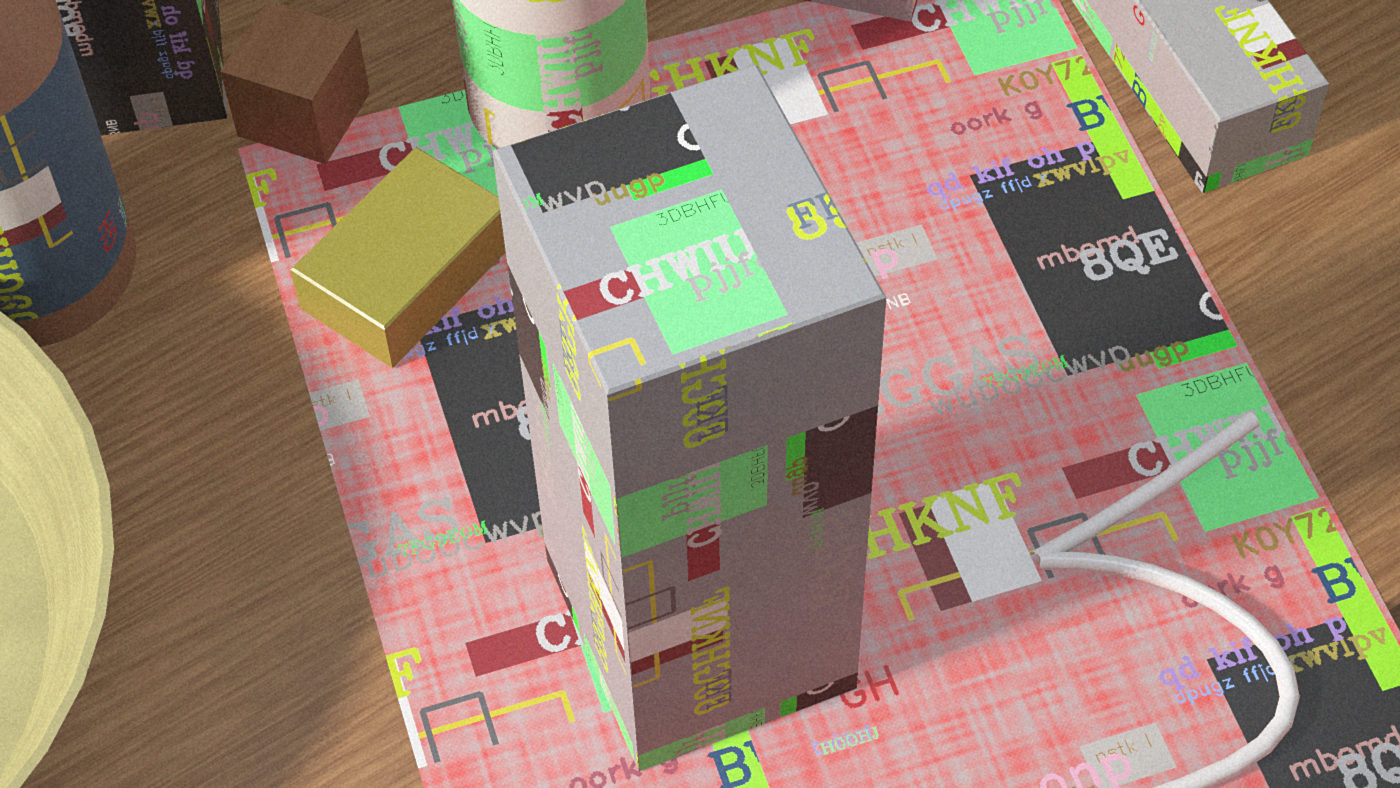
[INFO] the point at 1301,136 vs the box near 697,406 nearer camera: The box near 697,406.
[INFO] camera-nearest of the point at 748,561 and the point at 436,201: The point at 748,561.
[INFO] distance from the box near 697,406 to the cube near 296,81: 0.290 m.
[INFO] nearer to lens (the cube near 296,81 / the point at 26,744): The point at 26,744.
